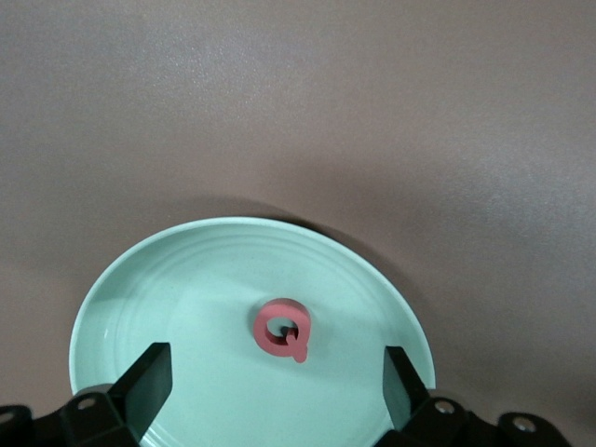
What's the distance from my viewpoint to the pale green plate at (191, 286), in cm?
Approx. 20.5 centimetres
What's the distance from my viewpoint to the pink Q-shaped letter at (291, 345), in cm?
Approx. 20.3 centimetres
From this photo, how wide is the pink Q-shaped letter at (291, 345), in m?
Approx. 0.031 metres
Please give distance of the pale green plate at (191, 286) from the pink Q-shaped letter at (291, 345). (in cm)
Approx. 6.5 centimetres
